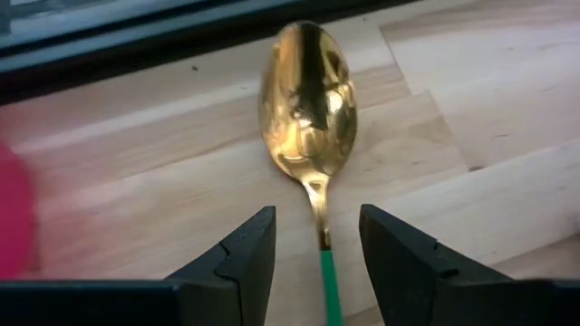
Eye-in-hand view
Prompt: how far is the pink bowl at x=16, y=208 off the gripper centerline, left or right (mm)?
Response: left by 119 mm

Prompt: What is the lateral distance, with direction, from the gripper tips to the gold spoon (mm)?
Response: left by 5 mm

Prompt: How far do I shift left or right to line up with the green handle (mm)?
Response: right by 3 mm

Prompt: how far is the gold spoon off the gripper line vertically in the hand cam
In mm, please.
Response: up by 41 mm

